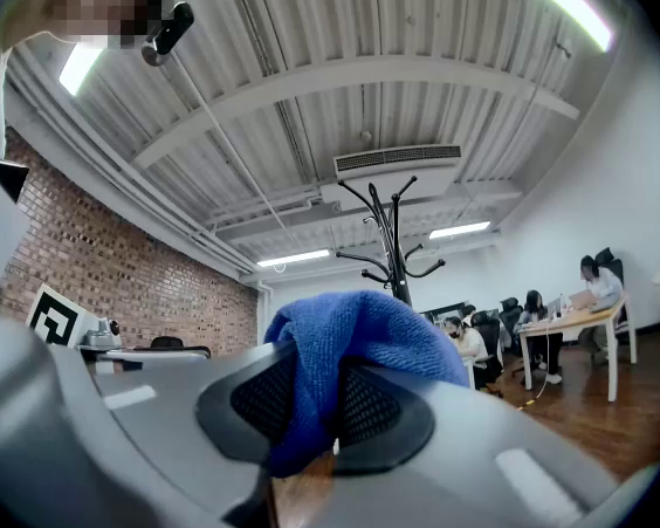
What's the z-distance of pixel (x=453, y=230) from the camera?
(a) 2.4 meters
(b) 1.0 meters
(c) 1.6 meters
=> a
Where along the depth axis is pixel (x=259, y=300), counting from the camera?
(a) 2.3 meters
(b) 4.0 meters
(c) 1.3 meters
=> b
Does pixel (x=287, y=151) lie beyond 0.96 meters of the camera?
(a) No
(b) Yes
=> b
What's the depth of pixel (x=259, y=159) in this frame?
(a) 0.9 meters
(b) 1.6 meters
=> b
